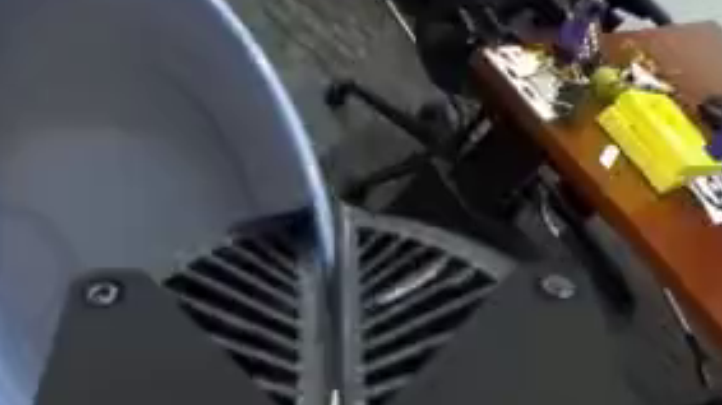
Prompt: Please compare the point at (664, 345) and the point at (656, 212) and say which is nearer to the camera.
Response: point at (656, 212)

Prompt: depth from camera for the point at (366, 42)
In metres, please. Number only.
Response: 3.08

Prompt: Distance from camera to the point at (332, 14) minus distance to the point at (460, 182): what is it? In metres, please. Number only.
Response: 1.41

Prompt: When you look at this picture and think about how far things are from the camera, which would you say is nearer, the point at (600, 62) or the point at (21, 337)?
Response: point at (21, 337)

